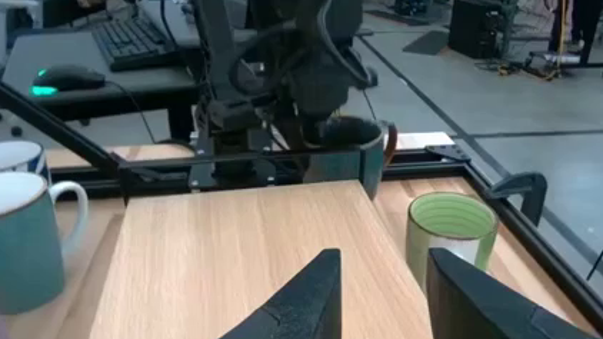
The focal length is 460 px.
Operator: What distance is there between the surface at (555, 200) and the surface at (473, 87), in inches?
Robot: Approximately 74.4 in
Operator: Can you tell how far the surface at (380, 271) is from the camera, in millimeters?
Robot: Approximately 313 mm
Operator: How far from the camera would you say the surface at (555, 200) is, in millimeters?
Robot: Approximately 2268 mm
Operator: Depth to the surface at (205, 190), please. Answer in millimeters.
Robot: Approximately 678 mm
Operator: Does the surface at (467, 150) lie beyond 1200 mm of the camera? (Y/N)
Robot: Y
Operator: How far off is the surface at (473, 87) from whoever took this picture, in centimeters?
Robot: Approximately 393.8 cm
